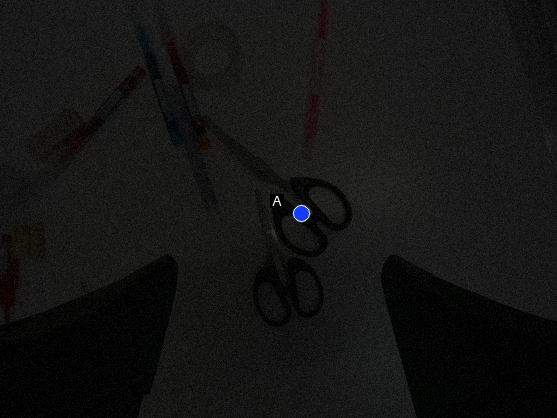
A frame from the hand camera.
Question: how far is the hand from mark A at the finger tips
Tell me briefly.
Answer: Around 141 millimeters, I'd say.

